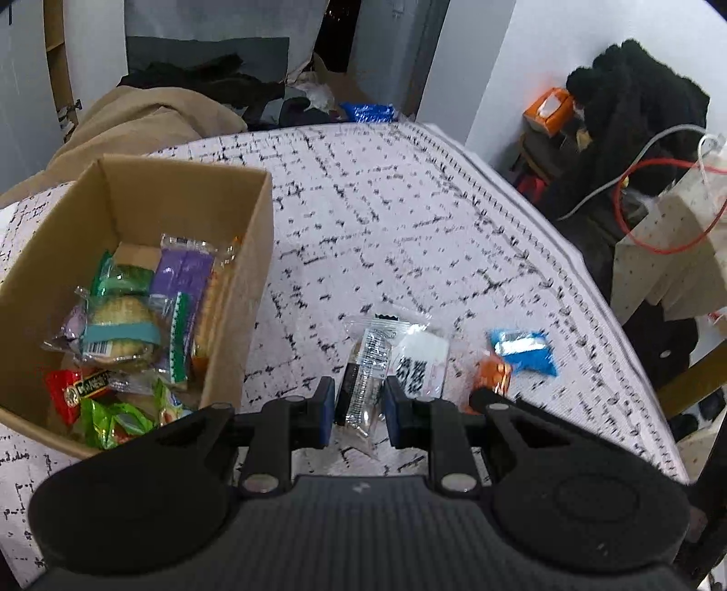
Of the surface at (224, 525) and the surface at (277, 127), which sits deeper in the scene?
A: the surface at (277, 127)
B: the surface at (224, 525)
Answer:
A
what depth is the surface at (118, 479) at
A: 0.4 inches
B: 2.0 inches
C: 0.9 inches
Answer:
B
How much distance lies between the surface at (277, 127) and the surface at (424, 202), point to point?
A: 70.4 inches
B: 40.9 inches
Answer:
B
